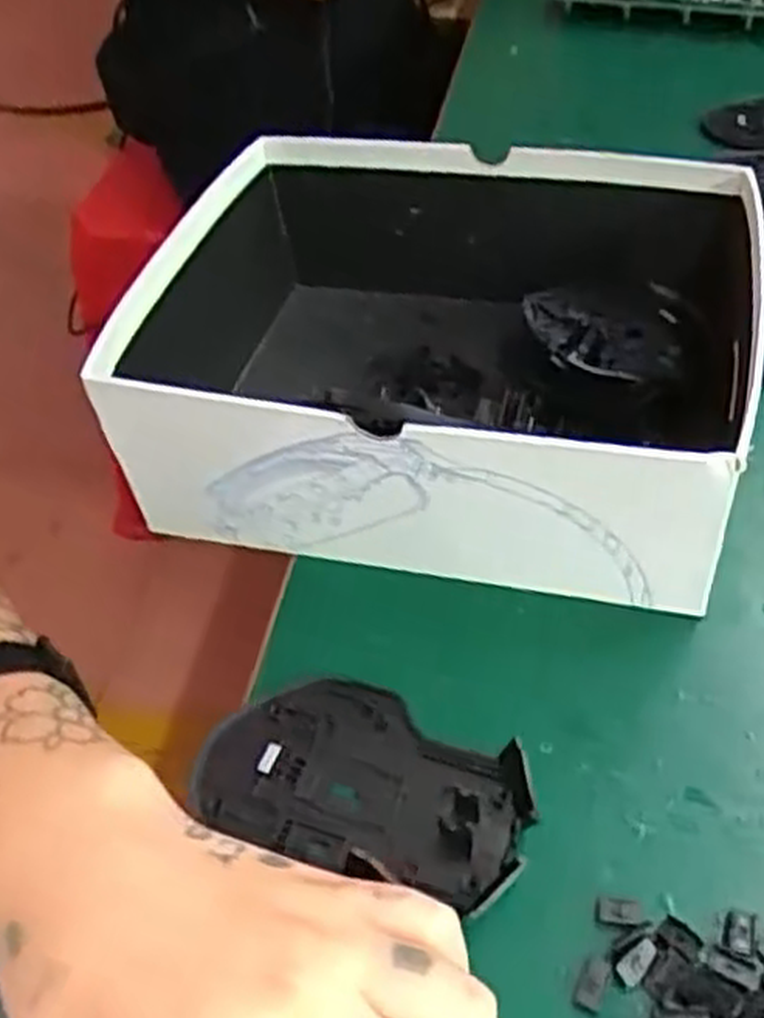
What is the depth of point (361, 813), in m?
0.318
